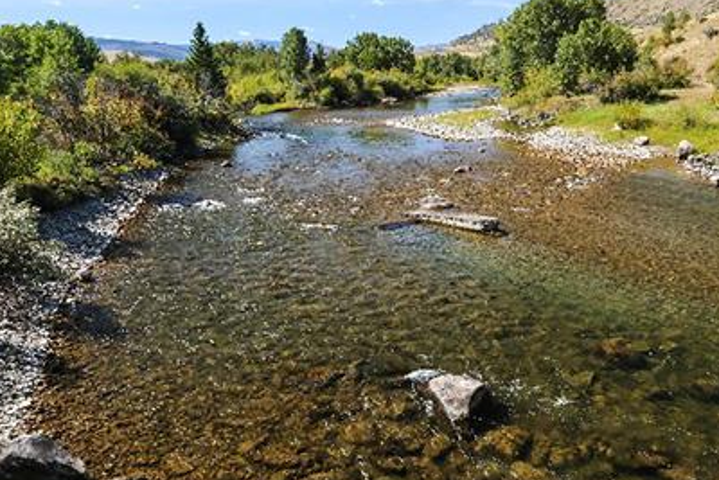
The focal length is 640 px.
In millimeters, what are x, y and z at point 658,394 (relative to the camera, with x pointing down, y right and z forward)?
(3182, 6179, 13040)

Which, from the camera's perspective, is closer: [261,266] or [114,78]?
[261,266]

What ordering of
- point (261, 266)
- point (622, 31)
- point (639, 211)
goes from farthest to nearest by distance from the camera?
point (622, 31)
point (639, 211)
point (261, 266)

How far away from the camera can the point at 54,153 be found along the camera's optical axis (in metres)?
33.6

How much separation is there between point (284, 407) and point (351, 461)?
2279 mm

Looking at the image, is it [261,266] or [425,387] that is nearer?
[425,387]

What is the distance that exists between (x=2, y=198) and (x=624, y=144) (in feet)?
134

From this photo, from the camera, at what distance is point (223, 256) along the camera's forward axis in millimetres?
22823

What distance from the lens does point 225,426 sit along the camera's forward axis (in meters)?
12.6

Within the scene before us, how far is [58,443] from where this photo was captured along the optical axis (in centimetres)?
1172

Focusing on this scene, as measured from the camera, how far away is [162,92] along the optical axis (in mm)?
49426

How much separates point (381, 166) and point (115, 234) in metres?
20.1

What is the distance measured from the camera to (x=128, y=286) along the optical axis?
20.0 m

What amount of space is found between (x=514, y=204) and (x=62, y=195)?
2020 centimetres

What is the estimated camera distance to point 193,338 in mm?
16287

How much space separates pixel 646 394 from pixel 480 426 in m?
3.74

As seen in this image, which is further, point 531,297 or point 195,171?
point 195,171

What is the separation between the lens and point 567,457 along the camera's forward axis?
11211 mm

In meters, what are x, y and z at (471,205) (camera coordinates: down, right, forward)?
(-1.64, 5.35, 30.07)

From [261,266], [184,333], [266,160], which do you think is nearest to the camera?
[184,333]

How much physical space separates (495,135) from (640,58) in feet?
80.7

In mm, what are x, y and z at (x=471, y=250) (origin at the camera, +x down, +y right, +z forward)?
(374, 4088, 23065)

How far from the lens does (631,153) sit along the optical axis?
142 feet
